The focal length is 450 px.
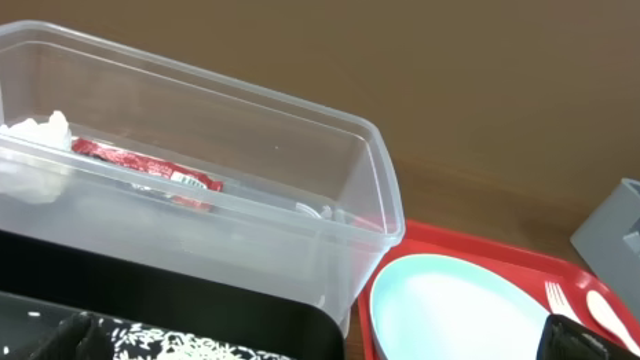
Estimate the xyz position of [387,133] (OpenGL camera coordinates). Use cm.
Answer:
(9.6, 6.6, -63.7)

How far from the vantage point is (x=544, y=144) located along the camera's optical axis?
2.152ft

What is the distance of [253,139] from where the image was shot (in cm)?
41.9

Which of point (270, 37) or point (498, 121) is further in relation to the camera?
point (498, 121)

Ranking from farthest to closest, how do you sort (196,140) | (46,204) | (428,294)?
(196,140) → (428,294) → (46,204)

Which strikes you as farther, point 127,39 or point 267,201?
point 127,39

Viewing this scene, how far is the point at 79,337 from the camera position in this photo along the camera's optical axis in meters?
0.085

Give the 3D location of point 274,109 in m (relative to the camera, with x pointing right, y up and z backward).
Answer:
(-0.041, 0.064, -0.404)

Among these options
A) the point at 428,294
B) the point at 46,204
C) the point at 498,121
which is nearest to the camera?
the point at 46,204

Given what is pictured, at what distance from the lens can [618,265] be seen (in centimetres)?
49.4

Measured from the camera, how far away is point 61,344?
3.13 inches

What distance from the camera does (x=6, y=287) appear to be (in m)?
0.267

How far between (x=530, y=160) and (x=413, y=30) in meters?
0.275

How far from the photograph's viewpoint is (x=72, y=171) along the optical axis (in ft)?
0.780

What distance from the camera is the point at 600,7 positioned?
1.830ft

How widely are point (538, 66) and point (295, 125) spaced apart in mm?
381

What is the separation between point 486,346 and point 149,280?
260 millimetres

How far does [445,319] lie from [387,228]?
0.439 ft

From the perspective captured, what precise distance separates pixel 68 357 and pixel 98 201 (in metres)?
0.186

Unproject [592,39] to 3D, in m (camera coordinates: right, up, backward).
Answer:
(0.359, 0.186, -0.578)

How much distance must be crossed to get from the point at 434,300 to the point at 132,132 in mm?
310

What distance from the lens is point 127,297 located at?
10.69 inches

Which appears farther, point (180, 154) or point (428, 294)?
point (180, 154)
